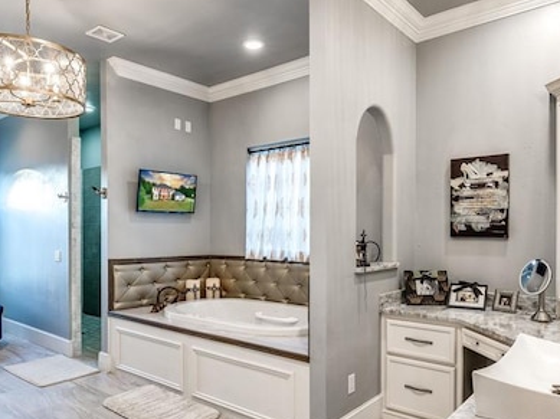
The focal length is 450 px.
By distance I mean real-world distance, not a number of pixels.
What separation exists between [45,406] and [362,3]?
373 centimetres

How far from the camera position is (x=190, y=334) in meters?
3.49

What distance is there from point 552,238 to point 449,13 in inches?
70.1

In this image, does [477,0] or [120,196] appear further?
[120,196]

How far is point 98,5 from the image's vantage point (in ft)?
10.8

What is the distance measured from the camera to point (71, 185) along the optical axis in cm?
469

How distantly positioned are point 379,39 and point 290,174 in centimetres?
159

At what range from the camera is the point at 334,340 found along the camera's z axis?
2699mm

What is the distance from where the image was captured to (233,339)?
317 centimetres

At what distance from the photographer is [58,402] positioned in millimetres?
3425

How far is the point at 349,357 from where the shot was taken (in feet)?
9.26

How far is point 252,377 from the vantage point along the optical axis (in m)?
3.06

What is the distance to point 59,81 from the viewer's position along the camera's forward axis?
105 inches

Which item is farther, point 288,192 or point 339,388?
point 288,192

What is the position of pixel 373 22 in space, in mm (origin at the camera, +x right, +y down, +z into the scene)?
(629, -1250, 3135)

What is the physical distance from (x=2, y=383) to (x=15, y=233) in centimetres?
236

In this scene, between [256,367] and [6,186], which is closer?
[256,367]

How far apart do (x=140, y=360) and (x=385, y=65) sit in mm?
3181

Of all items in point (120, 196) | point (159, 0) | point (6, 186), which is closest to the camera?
point (159, 0)

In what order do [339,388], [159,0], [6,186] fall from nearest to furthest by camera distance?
[339,388], [159,0], [6,186]

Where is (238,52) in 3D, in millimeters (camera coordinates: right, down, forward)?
(-380, -1402, 4151)

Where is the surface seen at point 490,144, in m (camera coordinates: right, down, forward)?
(1.51, -0.45, 3.30)

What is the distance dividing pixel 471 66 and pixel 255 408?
292 centimetres
